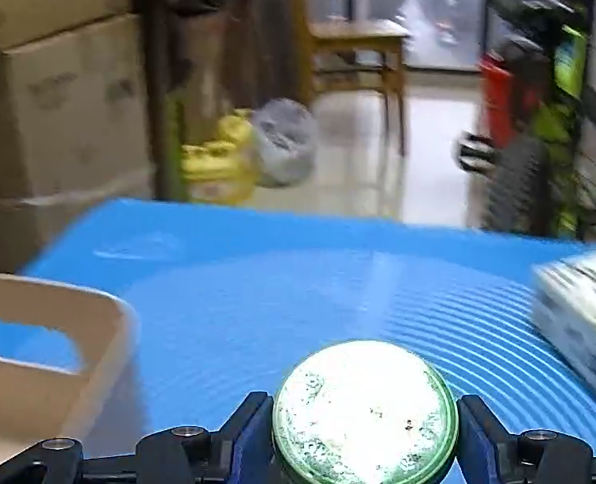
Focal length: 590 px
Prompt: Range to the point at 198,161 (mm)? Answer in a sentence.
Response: From the lens, the point at 198,161 is about 1515 mm away.

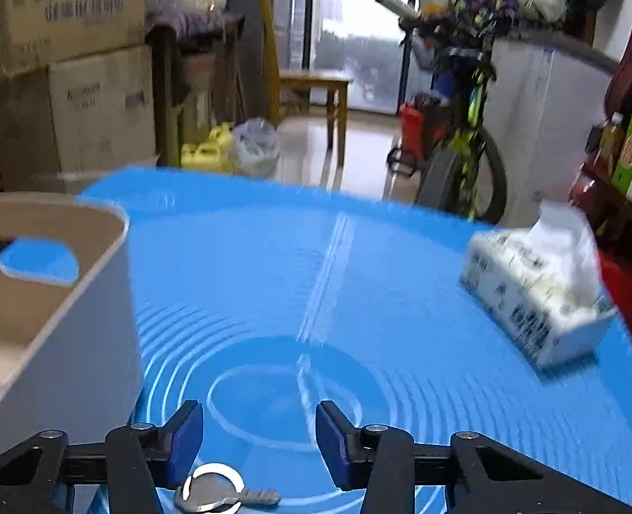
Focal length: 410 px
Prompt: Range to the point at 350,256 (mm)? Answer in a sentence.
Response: From the lens, the point at 350,256 is about 403 mm away.

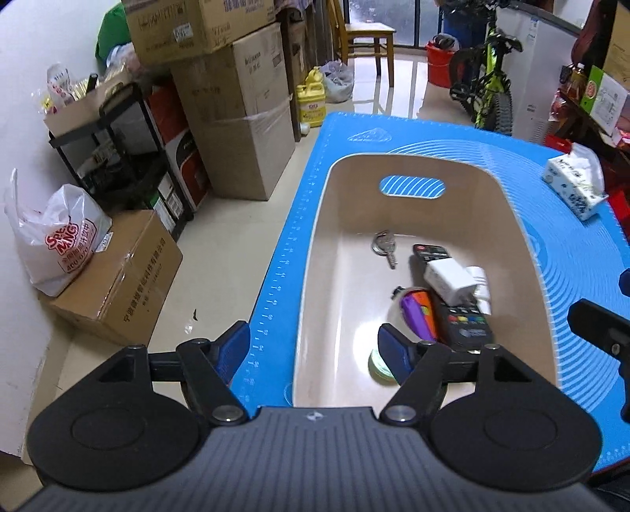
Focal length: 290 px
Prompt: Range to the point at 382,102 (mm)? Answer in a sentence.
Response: From the lens, the point at 382,102 is about 1659 mm away.

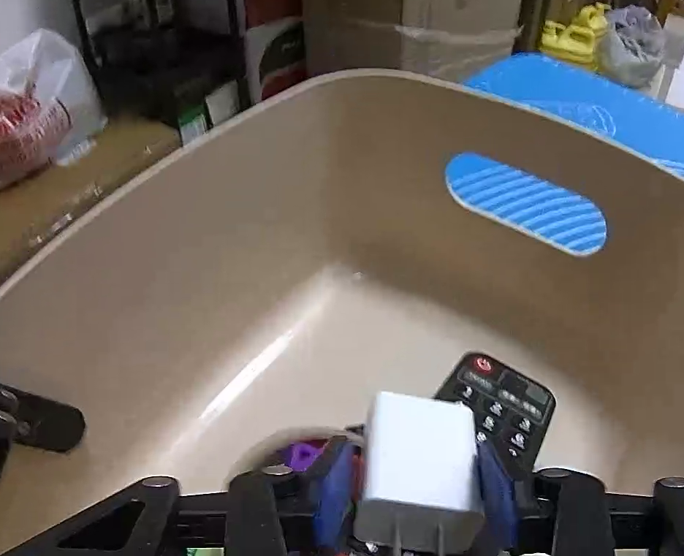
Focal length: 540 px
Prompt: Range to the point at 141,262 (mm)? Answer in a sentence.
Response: From the lens, the point at 141,262 is about 202 mm away.

